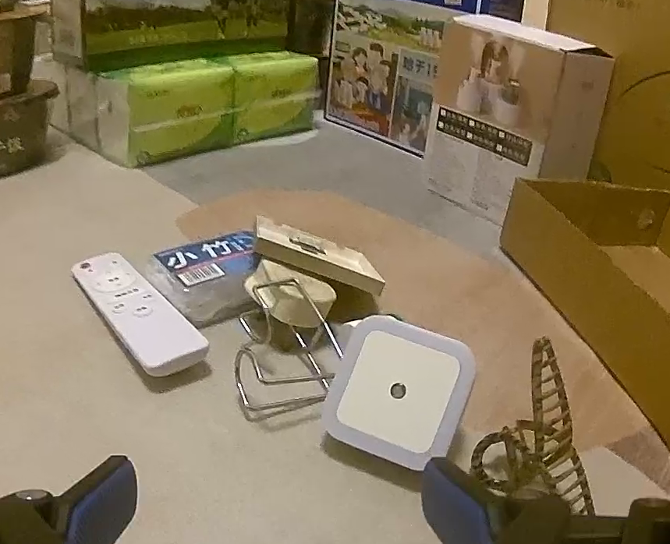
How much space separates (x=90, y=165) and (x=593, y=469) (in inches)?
21.19

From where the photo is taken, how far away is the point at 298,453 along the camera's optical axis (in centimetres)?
27.8

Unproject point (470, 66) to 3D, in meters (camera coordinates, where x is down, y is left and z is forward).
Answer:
(-0.195, -0.130, 0.519)

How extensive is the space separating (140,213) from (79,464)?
279mm

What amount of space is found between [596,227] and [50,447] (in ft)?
1.620

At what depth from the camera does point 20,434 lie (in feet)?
0.846

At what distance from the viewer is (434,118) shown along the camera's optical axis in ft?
1.877

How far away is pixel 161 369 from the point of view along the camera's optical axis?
0.972 ft

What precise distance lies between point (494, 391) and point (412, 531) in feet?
0.394

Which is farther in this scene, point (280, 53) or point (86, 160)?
point (280, 53)

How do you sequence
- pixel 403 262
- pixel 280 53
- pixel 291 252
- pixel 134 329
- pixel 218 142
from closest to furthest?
1. pixel 134 329
2. pixel 291 252
3. pixel 403 262
4. pixel 218 142
5. pixel 280 53

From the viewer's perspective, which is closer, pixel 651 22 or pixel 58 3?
pixel 651 22

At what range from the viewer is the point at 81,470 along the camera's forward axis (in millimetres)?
247

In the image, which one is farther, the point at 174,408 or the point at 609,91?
the point at 609,91

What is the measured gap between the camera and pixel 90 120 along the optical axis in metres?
0.590

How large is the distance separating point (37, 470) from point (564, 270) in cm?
37.1

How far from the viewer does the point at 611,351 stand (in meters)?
0.363

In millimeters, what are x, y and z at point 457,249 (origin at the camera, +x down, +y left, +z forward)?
(-20, -105, 493)

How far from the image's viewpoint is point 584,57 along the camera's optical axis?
0.476 metres

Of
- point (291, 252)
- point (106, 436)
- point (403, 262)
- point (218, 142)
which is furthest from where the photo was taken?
point (218, 142)

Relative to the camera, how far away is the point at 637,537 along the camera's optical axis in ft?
0.246

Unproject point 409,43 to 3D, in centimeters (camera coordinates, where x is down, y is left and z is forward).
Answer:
(-27.0, -9.1, 64.8)

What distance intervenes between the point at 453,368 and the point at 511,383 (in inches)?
3.82
